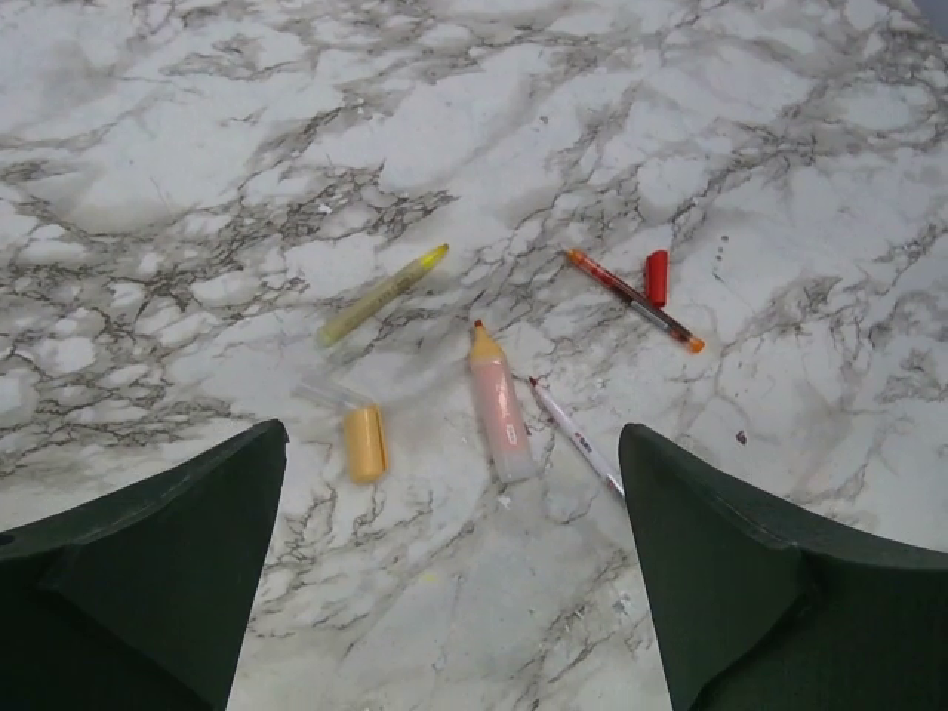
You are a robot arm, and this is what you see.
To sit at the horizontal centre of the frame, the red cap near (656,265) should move left.
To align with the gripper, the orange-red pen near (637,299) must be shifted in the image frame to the left.
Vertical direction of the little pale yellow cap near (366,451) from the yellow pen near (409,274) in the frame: down
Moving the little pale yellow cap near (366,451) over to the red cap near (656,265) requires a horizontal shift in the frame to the right.
